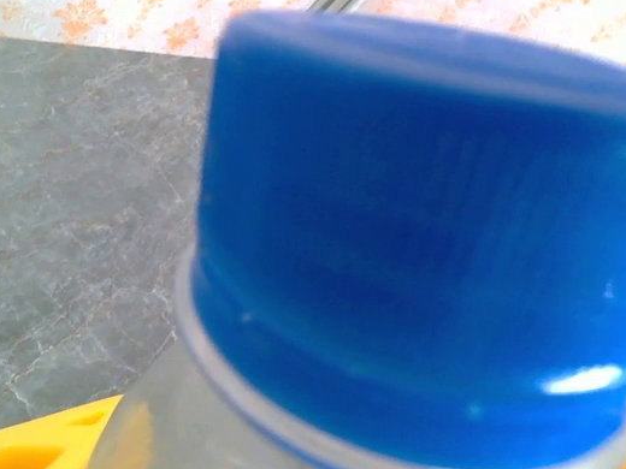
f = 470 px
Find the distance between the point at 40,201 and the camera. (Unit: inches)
Approximately 15.8 inches.
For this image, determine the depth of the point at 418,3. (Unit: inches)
It's about 26.0 inches away.
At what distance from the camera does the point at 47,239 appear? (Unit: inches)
It's roughly 15.4 inches from the lens.
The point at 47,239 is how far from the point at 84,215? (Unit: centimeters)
Straight line: 4.5 centimeters.
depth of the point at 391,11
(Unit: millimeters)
Its depth is about 681 millimeters.
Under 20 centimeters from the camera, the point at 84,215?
no
